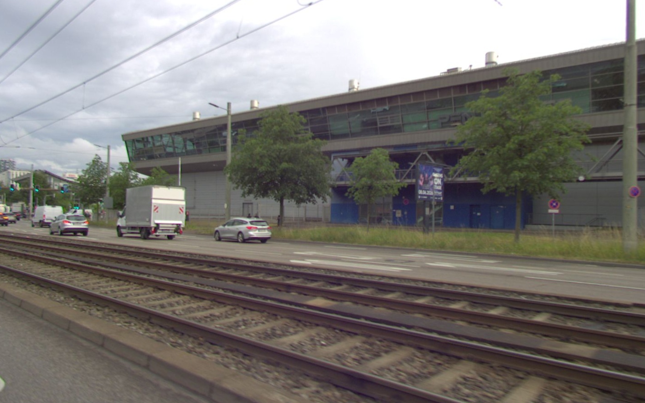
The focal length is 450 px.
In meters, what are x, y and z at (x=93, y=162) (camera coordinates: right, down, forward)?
(-35.33, -5.88, 69.51)

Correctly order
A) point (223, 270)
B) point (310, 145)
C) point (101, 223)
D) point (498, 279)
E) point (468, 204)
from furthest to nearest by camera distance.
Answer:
point (101, 223), point (468, 204), point (310, 145), point (223, 270), point (498, 279)

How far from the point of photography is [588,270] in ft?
47.9

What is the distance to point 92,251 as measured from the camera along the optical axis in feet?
60.7

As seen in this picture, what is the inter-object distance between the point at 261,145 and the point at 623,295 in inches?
1139

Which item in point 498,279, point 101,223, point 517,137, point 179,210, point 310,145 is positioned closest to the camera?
point 498,279

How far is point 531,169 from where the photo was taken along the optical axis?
73.5ft

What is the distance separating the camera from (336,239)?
2842 centimetres

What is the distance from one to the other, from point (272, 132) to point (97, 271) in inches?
961

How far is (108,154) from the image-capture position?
2615 inches

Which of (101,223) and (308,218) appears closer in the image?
(308,218)

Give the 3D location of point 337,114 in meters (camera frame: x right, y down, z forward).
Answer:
(1.77, -10.22, 54.89)

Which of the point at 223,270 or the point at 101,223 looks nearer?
the point at 223,270

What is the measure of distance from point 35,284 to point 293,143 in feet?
96.4

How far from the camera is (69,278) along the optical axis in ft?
34.8

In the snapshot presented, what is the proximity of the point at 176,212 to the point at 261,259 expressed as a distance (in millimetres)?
14161

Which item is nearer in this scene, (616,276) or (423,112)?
(616,276)

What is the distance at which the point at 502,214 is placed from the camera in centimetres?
4403

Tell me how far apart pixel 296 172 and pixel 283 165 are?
222 inches

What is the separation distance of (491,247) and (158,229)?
18.6 m

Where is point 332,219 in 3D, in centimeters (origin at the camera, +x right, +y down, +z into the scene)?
(122, 215, 5655)

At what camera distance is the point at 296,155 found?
34754mm

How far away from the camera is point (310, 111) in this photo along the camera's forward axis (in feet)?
188
